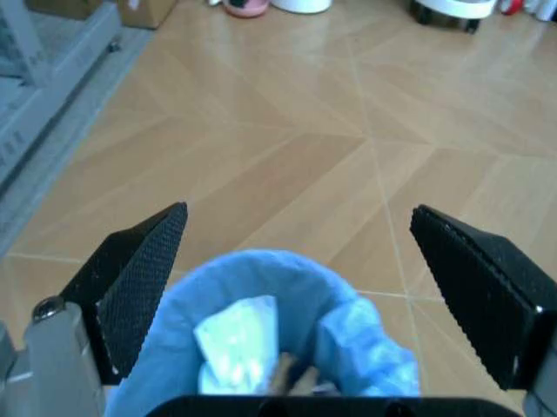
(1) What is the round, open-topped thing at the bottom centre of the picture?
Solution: A container with a blue plastic liner
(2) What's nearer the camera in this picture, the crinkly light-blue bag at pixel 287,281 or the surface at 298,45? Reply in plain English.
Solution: The crinkly light-blue bag at pixel 287,281, it seems.
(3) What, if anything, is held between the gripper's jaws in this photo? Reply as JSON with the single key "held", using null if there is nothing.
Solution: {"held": null}
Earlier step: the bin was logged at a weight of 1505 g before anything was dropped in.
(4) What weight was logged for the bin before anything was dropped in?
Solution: 1505 g
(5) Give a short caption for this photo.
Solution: Open gripper above a blue-lined bin
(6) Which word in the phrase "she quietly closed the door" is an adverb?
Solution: Quietly
